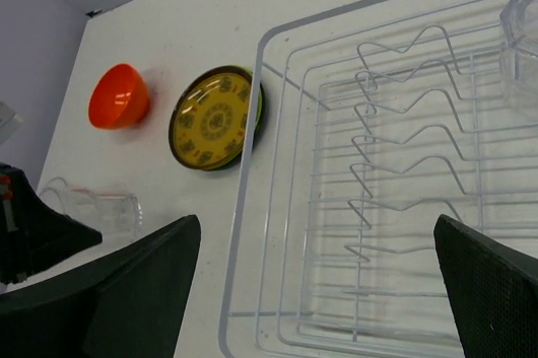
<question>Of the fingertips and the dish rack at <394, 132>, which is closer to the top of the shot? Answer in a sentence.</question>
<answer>The dish rack at <394, 132> is closer to the top edge than the fingertips.</answer>
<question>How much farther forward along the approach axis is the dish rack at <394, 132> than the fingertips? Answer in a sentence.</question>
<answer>Along the gripper's pointing direction, the dish rack at <394, 132> lies ahead of the fingertips by 0.214 meters.</answer>
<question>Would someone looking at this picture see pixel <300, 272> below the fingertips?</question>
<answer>Yep.</answer>
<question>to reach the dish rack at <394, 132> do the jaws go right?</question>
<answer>Yep.</answer>
